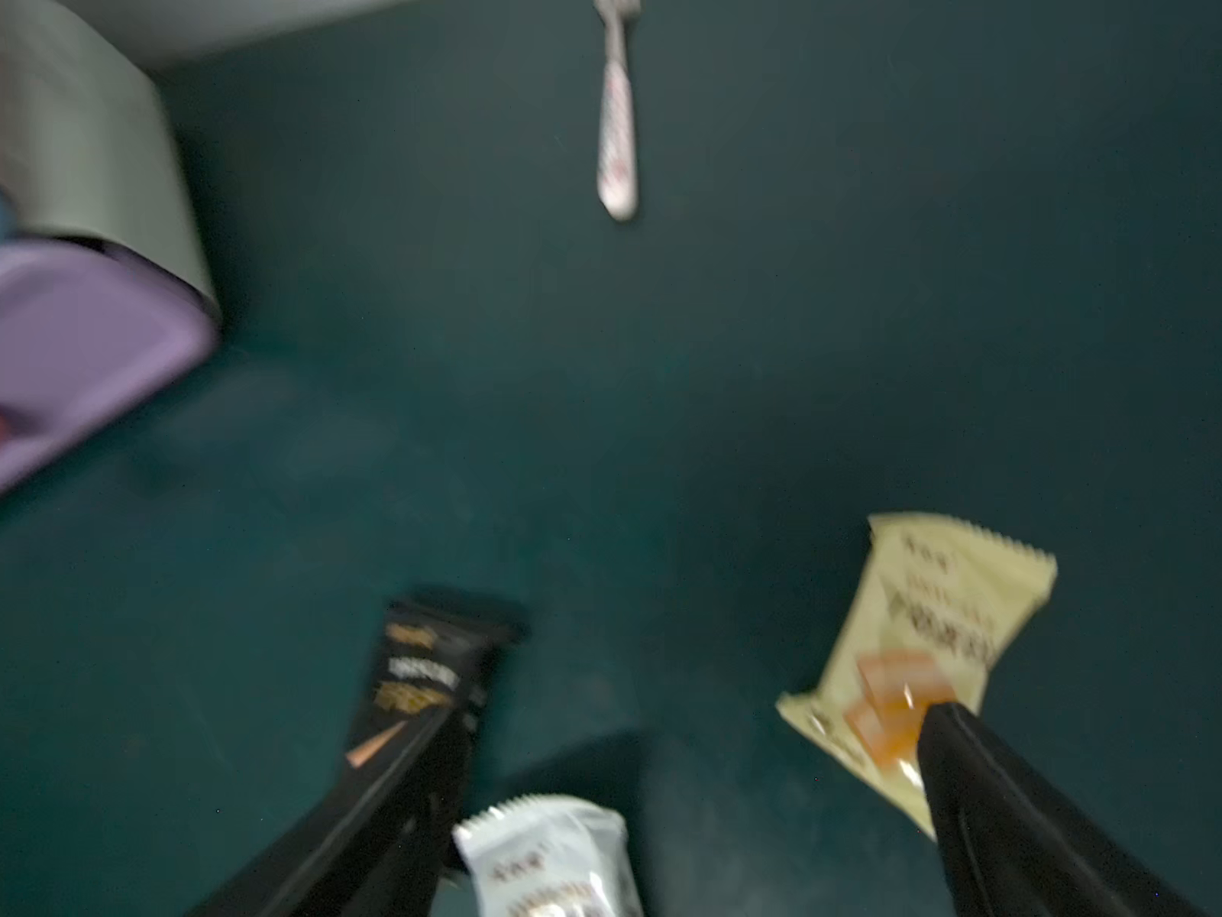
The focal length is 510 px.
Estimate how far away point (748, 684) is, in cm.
18.1
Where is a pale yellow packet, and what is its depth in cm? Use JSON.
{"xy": [939, 604], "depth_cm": 17.2}
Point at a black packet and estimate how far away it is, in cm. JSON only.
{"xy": [422, 675], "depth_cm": 18.5}
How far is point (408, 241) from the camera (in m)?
0.288
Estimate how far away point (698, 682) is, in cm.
18.4
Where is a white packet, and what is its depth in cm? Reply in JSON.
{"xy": [541, 849], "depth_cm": 16.1}
